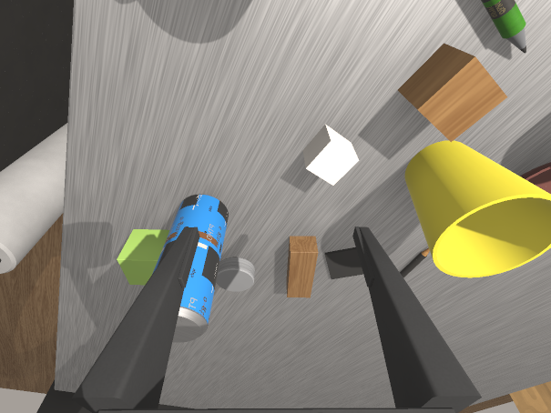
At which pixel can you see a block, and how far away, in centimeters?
(453, 91), 18.5 centimeters

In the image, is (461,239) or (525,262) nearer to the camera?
(525,262)

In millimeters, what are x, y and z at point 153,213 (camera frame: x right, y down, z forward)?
(-137, 8, 312)

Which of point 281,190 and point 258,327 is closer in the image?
point 281,190

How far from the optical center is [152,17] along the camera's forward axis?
0.19m

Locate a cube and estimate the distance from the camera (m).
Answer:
[330, 156], 0.228 m

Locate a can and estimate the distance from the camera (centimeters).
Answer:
(204, 261), 23.2 centimeters

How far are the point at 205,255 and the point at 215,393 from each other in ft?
2.15

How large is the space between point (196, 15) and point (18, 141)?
0.76 meters

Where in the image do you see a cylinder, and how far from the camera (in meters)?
(235, 274), 0.352 meters

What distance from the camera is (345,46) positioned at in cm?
20.5

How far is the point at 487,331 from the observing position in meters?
0.50

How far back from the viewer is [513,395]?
112.1cm

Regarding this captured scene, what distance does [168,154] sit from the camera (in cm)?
26.3

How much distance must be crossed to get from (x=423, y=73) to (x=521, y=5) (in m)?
0.07

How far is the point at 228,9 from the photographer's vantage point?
7.48 inches

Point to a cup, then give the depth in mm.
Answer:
(489, 231), 242 mm

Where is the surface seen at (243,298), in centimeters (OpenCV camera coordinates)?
(-4.9, 14.2, 42.7)

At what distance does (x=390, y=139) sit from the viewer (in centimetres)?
25.4

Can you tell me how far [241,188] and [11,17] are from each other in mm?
622

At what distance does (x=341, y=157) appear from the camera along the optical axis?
0.23 metres
